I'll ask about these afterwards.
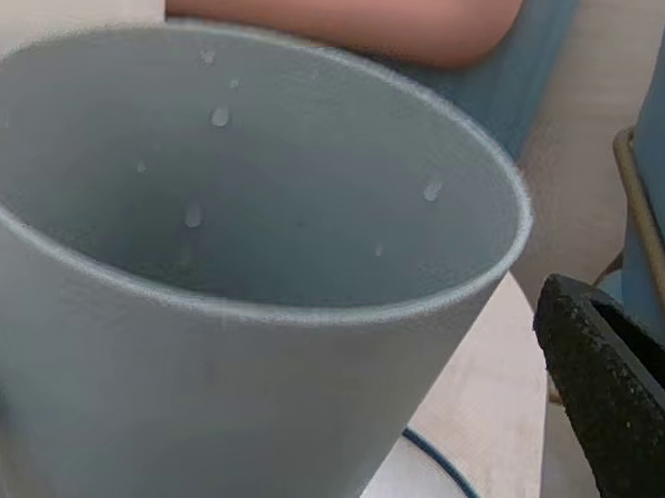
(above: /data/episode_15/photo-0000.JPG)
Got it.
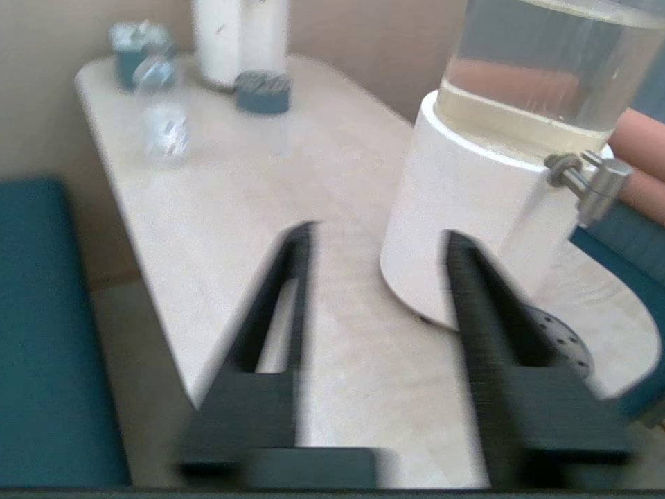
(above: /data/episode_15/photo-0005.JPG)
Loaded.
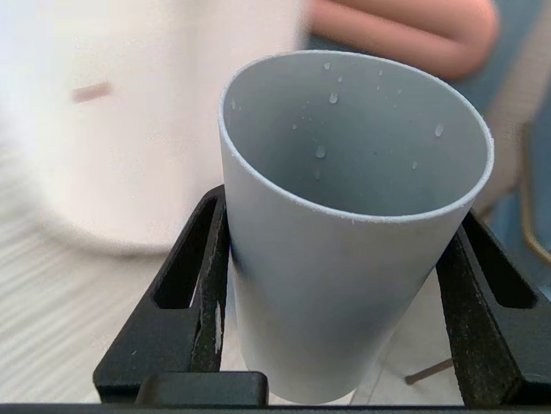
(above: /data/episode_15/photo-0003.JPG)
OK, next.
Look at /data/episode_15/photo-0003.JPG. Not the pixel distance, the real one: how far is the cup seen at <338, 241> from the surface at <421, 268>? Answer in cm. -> 2.7cm
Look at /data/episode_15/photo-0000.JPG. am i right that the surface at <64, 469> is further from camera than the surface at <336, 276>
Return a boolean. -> False
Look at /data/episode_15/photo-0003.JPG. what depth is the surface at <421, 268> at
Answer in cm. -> 9.1cm
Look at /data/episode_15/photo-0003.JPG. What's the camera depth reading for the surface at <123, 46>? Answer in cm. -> 18.1cm
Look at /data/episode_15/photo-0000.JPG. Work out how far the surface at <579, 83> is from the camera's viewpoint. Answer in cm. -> 116.5cm
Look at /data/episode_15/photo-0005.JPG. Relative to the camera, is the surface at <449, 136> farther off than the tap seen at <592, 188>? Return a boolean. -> True
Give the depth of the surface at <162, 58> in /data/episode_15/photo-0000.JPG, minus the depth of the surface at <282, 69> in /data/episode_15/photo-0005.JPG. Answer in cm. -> -96.2cm
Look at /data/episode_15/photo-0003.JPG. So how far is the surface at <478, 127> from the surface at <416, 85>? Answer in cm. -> 2.9cm
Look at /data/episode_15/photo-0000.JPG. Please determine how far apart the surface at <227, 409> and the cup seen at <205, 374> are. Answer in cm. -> 0.7cm
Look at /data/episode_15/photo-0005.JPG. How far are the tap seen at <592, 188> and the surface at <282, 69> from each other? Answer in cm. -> 85.9cm
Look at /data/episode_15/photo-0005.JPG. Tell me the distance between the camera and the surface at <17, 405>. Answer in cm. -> 69.3cm
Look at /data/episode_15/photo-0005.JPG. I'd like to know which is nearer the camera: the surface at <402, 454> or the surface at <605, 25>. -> The surface at <605, 25>
